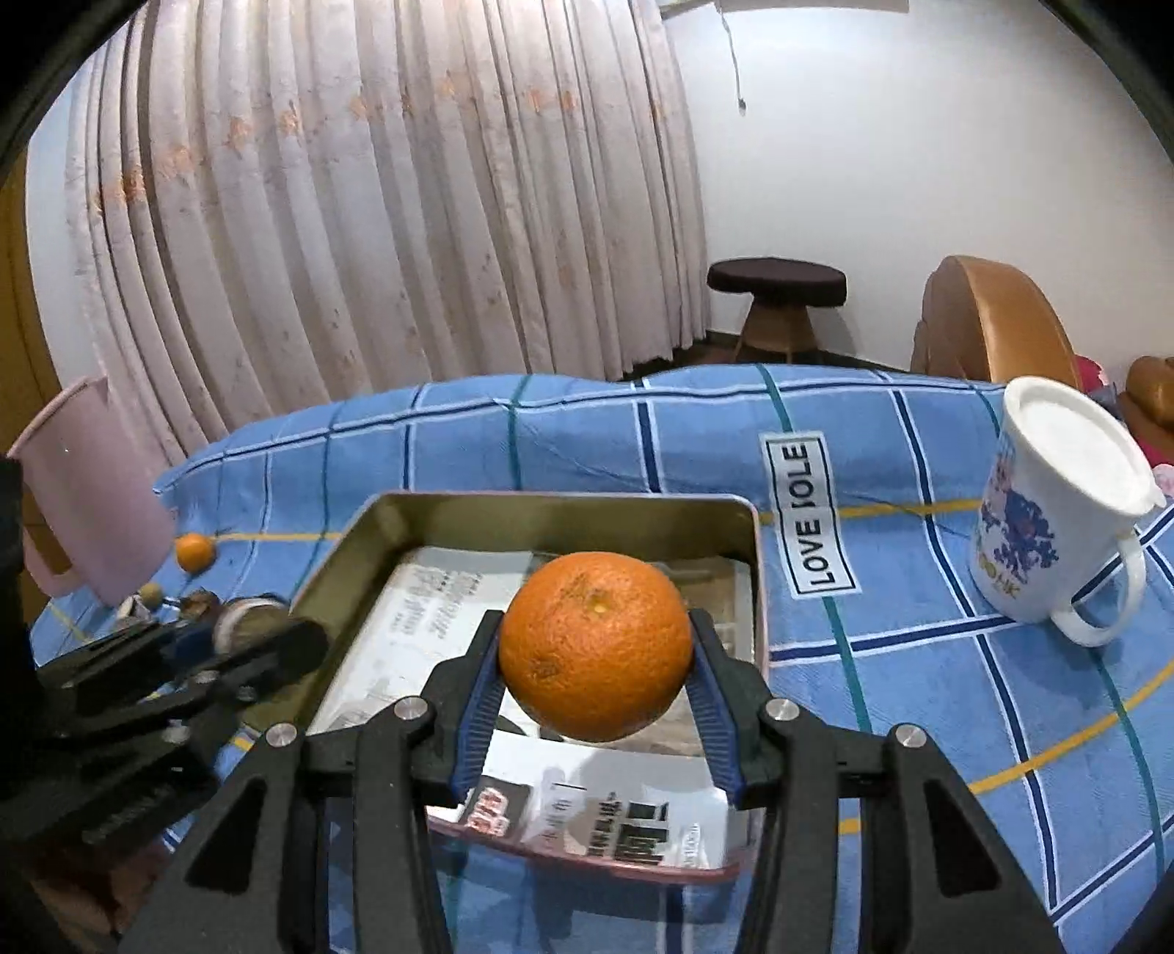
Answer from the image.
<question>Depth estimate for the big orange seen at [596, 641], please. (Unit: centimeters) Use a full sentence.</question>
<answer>The range from the camera to the big orange seen at [596, 641] is 9.2 cm.</answer>
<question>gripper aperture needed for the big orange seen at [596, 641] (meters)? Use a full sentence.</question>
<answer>A grasp on the big orange seen at [596, 641] requires a jaw opening of about 0.044 m.</answer>
